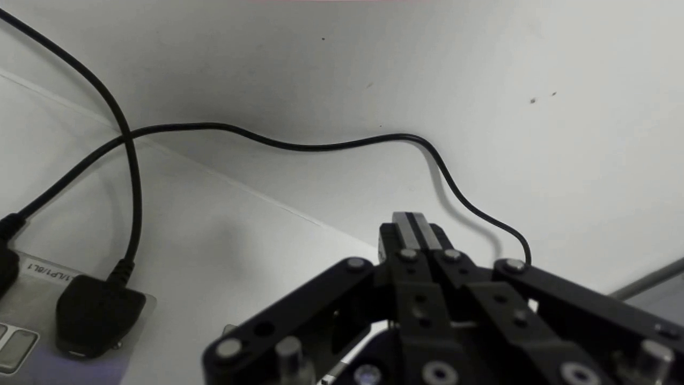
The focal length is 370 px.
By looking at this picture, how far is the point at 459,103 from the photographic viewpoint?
1.167ft

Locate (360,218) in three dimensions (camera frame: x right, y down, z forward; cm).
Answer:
(2.3, 3.2, 45.6)

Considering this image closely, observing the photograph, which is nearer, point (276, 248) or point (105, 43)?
point (105, 43)

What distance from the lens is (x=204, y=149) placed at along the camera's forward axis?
0.391 meters

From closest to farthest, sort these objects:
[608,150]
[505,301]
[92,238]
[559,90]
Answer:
[505,301] → [92,238] → [559,90] → [608,150]

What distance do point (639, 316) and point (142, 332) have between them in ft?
0.970

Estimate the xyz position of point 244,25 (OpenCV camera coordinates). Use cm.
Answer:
(-8.3, -14.2, 31.0)

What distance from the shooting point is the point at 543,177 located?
413 mm

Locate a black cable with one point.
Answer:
[331,145]

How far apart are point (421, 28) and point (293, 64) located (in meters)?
0.115

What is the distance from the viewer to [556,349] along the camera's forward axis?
0.076 metres

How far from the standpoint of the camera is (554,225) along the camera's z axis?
0.460 metres

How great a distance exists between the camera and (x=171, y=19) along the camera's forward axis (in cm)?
30.7

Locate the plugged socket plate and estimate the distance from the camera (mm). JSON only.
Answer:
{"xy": [47, 287], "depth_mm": 256}

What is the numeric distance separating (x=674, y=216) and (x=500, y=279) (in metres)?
0.483

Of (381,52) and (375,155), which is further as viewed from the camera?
(375,155)

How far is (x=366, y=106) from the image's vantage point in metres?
0.357

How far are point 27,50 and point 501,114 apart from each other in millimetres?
444

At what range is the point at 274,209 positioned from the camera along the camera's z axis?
43.1 centimetres
